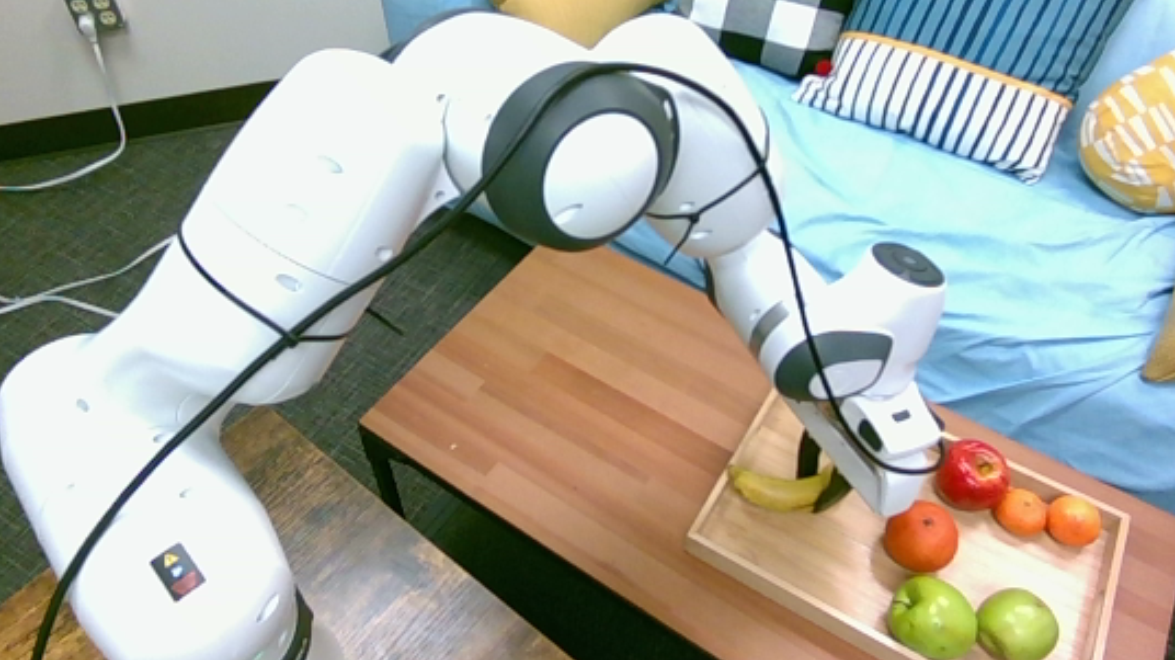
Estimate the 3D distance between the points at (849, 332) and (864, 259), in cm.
7.9
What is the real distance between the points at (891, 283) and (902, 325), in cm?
4.2
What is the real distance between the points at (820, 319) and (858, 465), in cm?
21.5
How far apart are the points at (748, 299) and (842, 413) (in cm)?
16.2
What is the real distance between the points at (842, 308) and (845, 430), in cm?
19.7
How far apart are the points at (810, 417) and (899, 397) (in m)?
0.13
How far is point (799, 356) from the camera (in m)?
0.76
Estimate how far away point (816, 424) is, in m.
0.95
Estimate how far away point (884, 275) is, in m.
0.77
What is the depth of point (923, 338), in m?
0.80
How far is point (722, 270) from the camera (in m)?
0.64
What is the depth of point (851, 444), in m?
0.90
